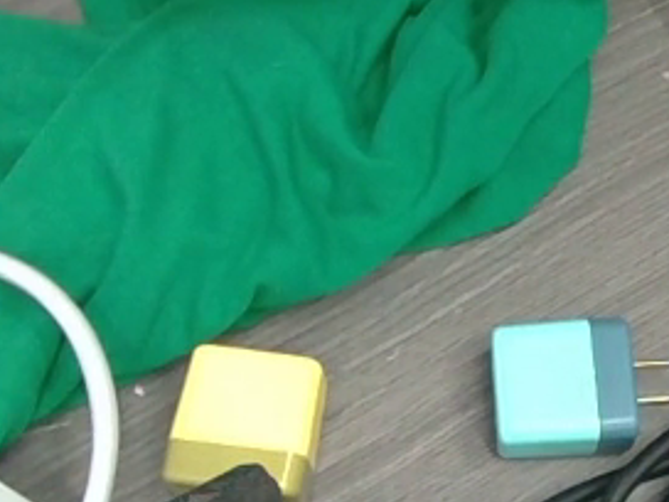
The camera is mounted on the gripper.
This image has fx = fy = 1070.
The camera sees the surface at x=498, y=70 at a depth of 14.1 in.
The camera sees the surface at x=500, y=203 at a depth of 14.6 in.
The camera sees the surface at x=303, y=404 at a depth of 13.2 in.
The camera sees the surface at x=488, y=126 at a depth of 14.1 in.
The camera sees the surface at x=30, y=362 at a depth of 13.8 in.
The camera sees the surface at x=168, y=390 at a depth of 14.5 in.
